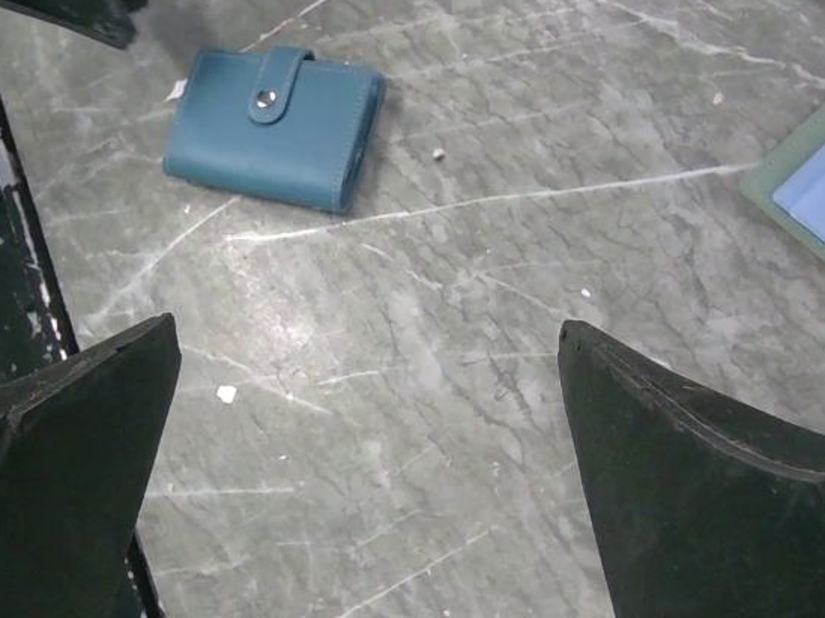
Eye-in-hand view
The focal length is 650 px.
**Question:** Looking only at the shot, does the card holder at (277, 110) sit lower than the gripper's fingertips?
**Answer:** No.

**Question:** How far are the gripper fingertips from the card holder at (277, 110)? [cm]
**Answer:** About 20.9 centimetres.

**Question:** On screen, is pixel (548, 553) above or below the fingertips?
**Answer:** Below.

